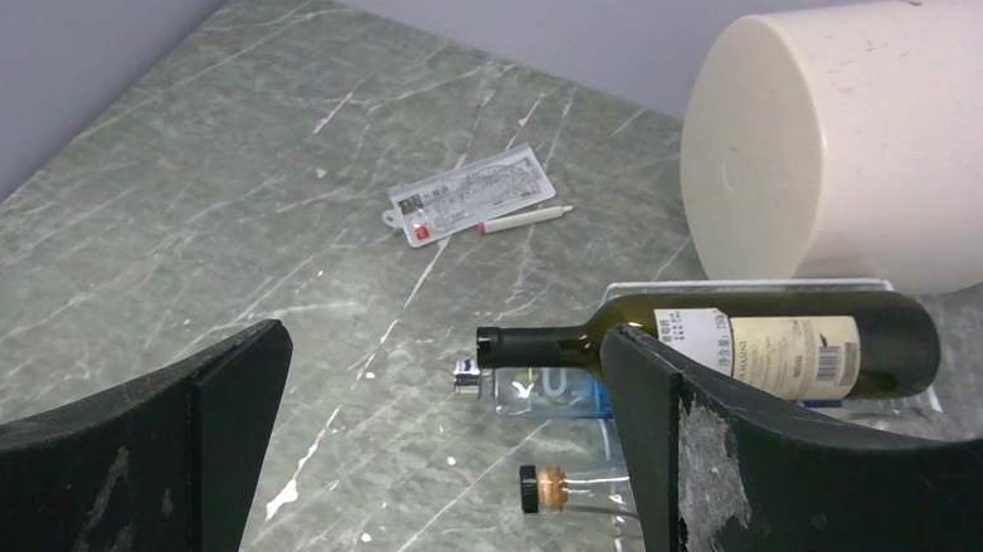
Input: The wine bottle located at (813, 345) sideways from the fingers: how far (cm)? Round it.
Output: 22 cm right
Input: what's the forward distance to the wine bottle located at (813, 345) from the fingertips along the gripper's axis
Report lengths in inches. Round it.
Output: 4 in
